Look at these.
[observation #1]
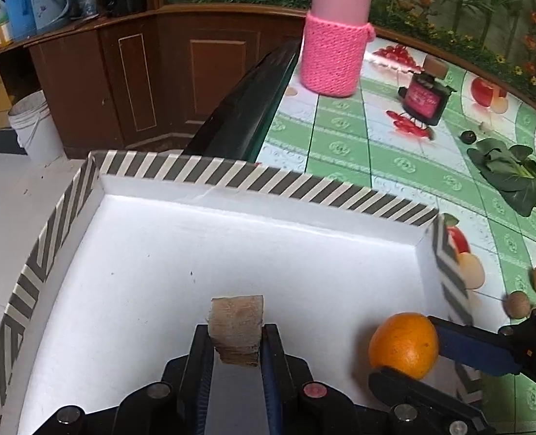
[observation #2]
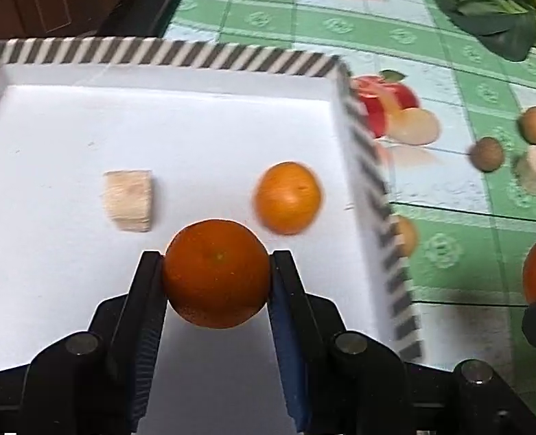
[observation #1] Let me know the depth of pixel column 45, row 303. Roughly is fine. ~12 cm
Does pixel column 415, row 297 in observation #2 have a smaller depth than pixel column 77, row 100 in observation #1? yes
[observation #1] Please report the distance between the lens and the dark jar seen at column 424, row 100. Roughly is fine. ~33 cm
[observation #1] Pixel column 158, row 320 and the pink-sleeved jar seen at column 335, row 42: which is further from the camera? the pink-sleeved jar seen at column 335, row 42
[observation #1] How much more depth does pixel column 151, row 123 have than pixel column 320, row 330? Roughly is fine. ~117 cm
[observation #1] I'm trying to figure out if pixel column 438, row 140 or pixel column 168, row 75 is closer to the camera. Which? pixel column 438, row 140
